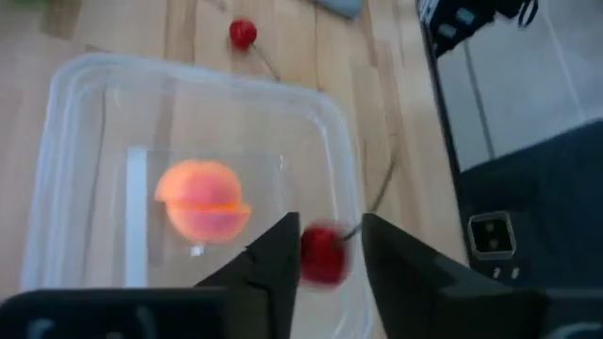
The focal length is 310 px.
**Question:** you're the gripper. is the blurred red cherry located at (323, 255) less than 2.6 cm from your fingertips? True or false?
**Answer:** true

